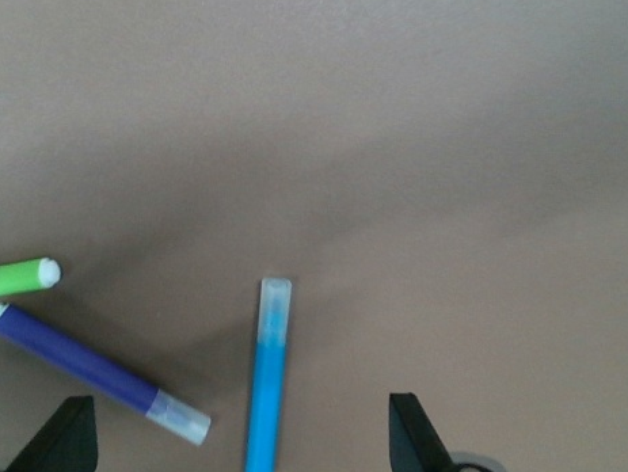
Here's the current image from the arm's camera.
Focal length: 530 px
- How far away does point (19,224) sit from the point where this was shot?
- The depth is 25.4 cm.
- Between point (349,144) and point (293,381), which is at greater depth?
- The more distant is point (293,381).
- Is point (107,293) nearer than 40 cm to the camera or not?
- yes
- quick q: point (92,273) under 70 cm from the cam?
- yes
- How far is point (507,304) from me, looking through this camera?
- Approximately 29.3 cm.
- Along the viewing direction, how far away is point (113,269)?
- Looks like 26.6 cm.
